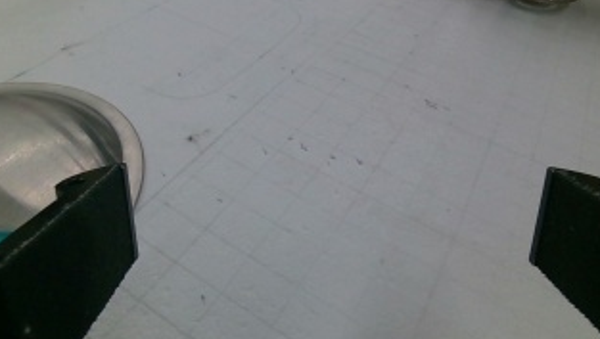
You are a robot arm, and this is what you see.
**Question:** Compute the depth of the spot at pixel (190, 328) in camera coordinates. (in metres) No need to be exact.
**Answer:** Roughly 0.15 m.

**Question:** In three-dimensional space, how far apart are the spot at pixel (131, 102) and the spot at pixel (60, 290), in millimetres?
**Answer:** Around 184 mm.

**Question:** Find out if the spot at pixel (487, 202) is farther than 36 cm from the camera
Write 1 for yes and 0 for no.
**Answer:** 0

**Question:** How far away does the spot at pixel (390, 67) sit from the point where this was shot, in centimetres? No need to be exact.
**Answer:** Its depth is about 29 cm.

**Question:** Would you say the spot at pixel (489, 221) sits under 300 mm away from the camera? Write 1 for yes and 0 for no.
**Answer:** 1

